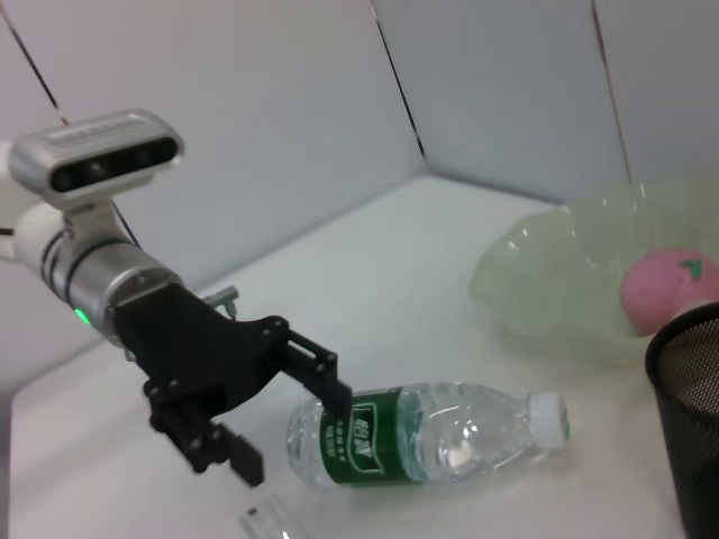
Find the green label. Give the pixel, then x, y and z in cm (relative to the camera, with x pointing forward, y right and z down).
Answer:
(364,426), at (42.3, -0.2, 9.6)

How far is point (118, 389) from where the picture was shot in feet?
2.340

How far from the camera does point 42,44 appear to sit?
2.423ft

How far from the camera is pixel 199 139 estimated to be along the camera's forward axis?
83.5cm

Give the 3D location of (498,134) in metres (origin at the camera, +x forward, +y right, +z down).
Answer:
(0.764, 0.147, -0.154)

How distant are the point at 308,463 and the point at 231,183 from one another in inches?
19.80

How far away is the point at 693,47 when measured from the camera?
485 mm

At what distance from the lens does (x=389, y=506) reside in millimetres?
433

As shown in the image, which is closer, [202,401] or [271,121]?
[202,401]

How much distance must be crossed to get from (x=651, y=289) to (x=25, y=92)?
25.97 inches

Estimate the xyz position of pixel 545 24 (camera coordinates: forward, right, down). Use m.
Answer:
(0.607, 0.158, -0.219)

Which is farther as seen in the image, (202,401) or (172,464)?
(172,464)

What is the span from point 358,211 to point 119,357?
1.175 ft

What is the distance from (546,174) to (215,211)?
0.411 meters

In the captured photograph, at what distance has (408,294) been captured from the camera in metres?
0.670

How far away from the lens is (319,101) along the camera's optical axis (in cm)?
87.9

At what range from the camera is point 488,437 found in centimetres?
40.8

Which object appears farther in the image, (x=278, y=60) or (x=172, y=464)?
(x=278, y=60)
